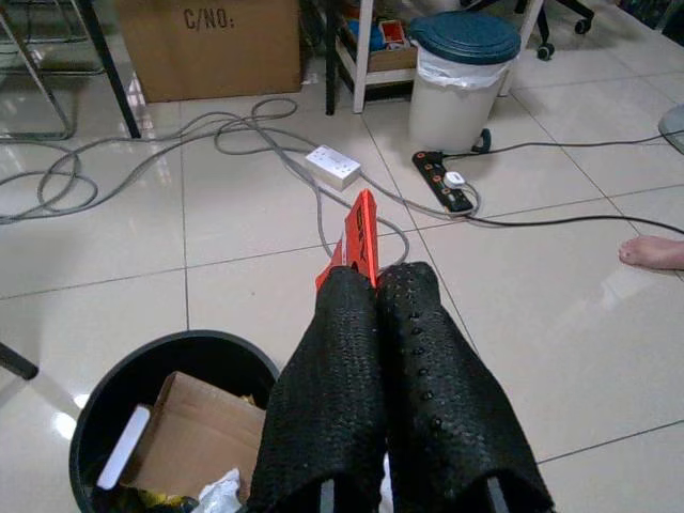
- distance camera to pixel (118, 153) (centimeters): 119.4
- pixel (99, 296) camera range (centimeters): 91.6
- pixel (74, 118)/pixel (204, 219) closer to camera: pixel (204, 219)
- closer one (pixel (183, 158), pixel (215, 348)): pixel (215, 348)
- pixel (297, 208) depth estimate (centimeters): 108.7
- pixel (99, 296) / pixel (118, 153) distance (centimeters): 47.2
